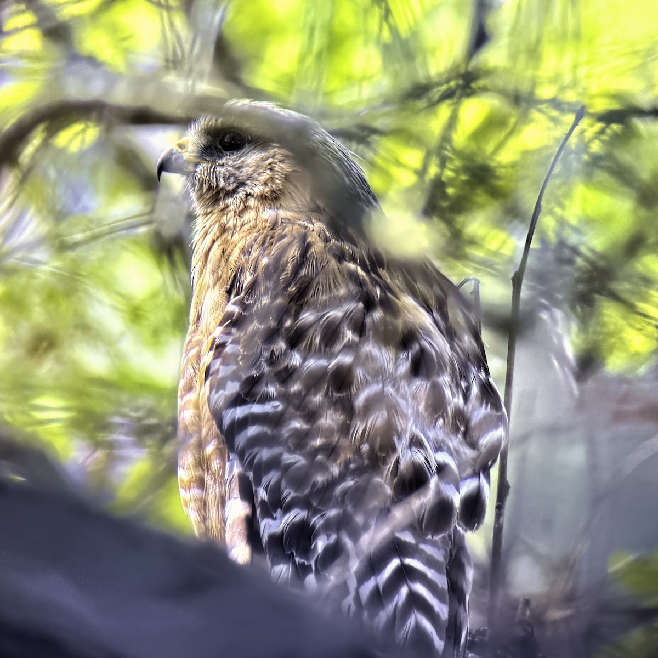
[INFO] the surface at (147, 319) ↔ the vertical stick at pixel (507, 385) distance (centimetres): 16.1
[INFO] point-to-point distance the surface at (296, 548)–the surface at (614, 506) (centimetres): 13.1
[INFO] the vertical stick z-depth (centimetres): 41.2
[INFO] lens-to-surface at (296, 548) distance (centimetres): 39.1
[INFO] depth at the surface at (389, 315) (centimetres): 42.0
